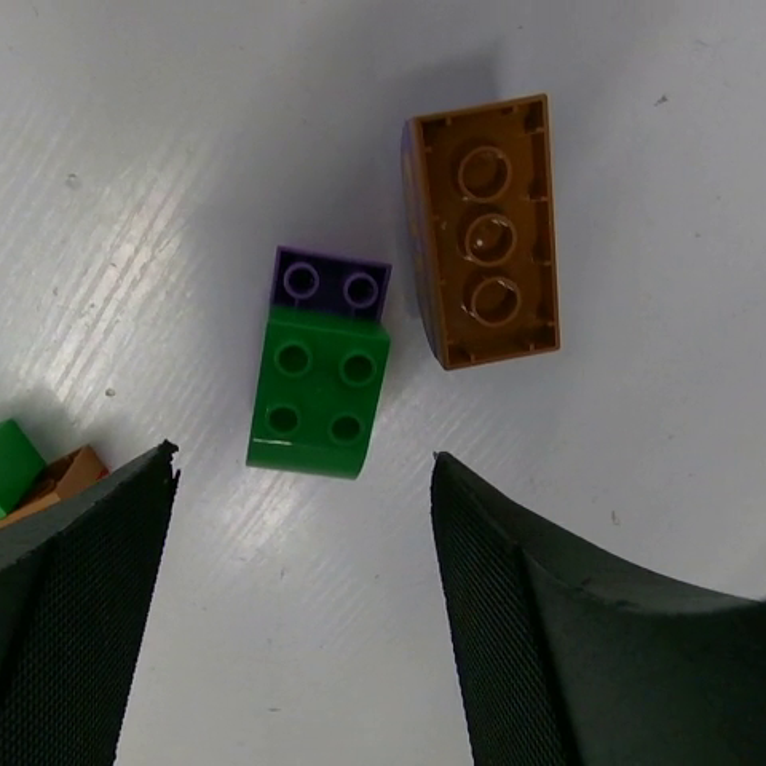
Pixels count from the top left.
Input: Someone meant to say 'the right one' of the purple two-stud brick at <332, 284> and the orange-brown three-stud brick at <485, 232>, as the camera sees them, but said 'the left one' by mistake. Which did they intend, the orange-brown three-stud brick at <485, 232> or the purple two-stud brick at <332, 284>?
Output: the orange-brown three-stud brick
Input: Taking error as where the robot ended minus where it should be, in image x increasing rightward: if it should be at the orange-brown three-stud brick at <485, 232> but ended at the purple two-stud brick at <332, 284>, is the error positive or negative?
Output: negative
